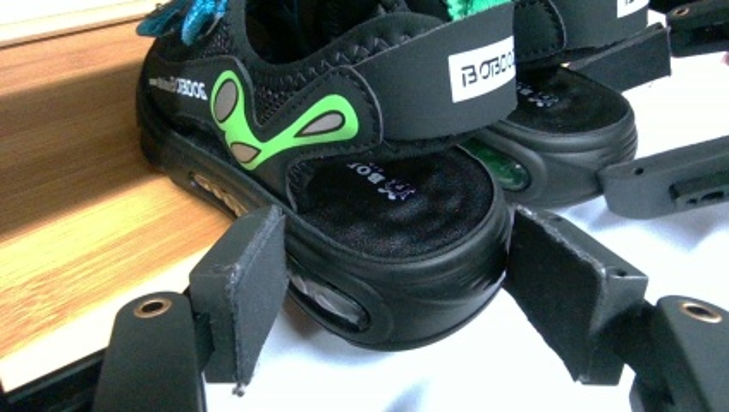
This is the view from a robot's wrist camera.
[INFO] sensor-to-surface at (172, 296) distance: 6.6 cm.
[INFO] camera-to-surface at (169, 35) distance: 13.3 cm.
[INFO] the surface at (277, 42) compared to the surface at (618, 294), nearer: The surface at (618, 294).
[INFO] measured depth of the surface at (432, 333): 10.5 cm.
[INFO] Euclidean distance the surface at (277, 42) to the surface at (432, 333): 10.0 cm.
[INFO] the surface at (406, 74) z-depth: 8.5 cm.
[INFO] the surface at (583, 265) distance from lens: 7.1 cm.
